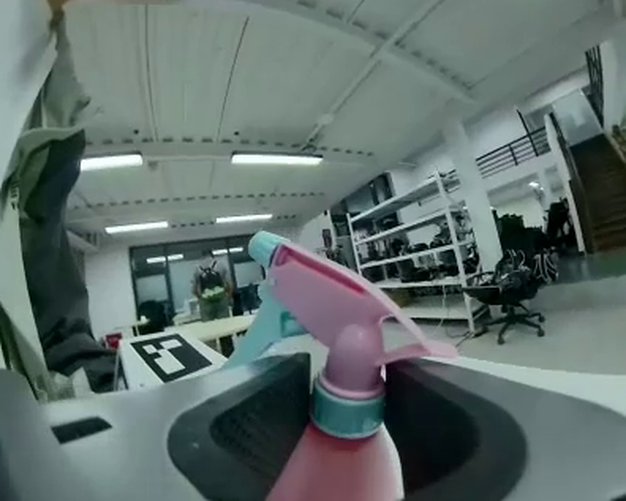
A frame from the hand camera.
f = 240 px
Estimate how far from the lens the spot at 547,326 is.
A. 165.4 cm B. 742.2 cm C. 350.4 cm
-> A
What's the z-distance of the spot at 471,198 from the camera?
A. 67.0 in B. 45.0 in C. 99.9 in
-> C
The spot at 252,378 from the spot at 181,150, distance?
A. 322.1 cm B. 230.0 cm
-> A
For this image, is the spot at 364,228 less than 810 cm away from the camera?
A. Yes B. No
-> A
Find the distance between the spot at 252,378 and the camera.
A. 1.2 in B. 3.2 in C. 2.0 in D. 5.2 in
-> B
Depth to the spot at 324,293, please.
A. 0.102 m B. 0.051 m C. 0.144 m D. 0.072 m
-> A
